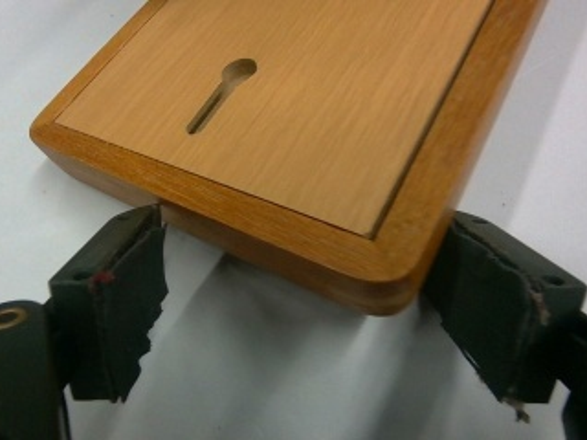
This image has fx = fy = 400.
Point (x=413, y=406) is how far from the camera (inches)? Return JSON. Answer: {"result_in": 3.7}
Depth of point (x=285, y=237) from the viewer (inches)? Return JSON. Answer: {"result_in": 3.4}
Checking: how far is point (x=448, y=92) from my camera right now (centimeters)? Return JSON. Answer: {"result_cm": 8.8}
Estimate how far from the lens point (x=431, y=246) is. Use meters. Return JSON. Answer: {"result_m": 0.078}
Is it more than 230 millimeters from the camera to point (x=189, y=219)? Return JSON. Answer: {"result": false}
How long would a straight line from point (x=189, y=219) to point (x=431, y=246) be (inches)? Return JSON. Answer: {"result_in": 2.1}
